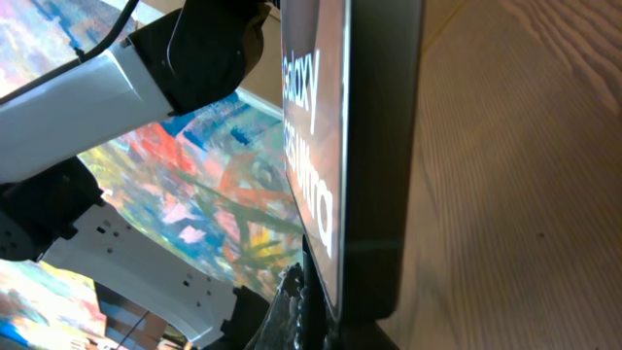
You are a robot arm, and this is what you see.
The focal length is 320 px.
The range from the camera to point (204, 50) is 18.6 cm.
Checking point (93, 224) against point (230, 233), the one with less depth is point (93, 224).
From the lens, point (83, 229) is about 30.4 cm away.
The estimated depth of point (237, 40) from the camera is 18.7 cm.
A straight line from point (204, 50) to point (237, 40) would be 2.0 cm long.
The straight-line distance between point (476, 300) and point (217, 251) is 126.3 cm.
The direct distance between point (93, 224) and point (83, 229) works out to 1.1 cm.
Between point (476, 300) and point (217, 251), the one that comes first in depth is point (476, 300).
